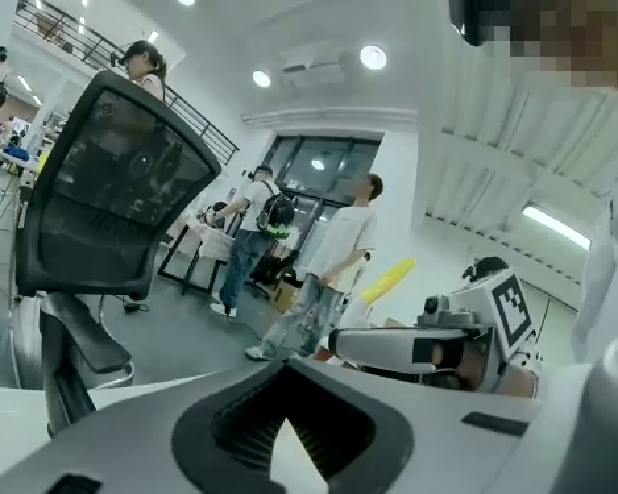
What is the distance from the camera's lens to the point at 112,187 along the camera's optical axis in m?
0.382

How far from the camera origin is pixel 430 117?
1451 mm

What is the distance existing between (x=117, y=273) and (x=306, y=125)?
19.496ft

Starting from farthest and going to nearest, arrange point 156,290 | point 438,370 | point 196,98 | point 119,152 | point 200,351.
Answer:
point 196,98
point 156,290
point 200,351
point 119,152
point 438,370

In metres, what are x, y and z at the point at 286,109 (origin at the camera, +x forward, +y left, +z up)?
(5.173, 0.526, 3.955)

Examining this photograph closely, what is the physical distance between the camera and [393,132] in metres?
4.200

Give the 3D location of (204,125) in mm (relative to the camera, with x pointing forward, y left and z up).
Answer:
(4785, 2827, 3557)

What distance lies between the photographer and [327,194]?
4.808 meters

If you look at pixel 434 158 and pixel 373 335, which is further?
pixel 434 158

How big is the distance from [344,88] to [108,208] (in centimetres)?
544.1

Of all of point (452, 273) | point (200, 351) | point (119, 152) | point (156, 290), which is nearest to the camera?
point (119, 152)

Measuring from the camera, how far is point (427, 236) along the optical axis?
3381 millimetres

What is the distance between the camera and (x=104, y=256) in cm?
42.3

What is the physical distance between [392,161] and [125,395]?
4.779 m

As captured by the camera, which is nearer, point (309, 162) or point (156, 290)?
point (156, 290)

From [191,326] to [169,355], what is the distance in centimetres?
44.3

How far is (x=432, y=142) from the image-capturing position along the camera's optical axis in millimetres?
1695

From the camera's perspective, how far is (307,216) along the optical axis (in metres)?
4.844

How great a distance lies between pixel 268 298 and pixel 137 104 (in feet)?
11.275

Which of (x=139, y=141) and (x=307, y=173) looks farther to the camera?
(x=307, y=173)

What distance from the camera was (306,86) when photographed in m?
4.442

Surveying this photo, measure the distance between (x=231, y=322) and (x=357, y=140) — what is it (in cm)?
517.6

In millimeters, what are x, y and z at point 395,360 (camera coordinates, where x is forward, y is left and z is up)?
(135, -69, -84)
